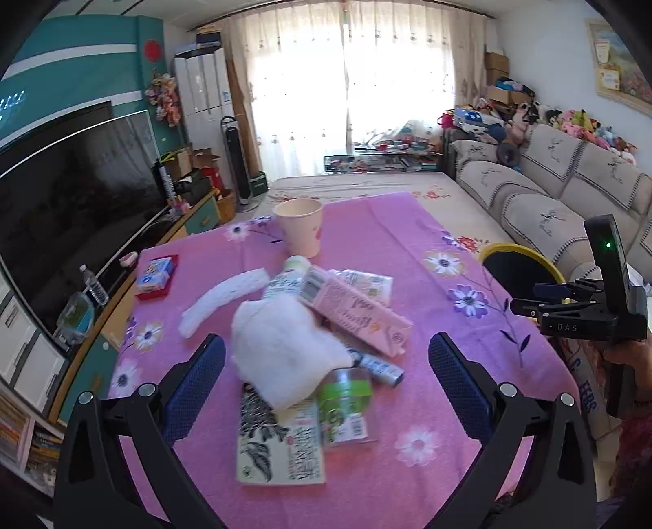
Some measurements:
greater camera distance (the point at (192, 327), the point at (379, 324)): The point at (192, 327).
the point at (334, 410) compared to the point at (137, 172), nearer: The point at (334, 410).
nearer to lens (the point at (358, 73) / the point at (454, 333)): The point at (454, 333).
the point at (230, 284) z-depth: 0.287 metres.
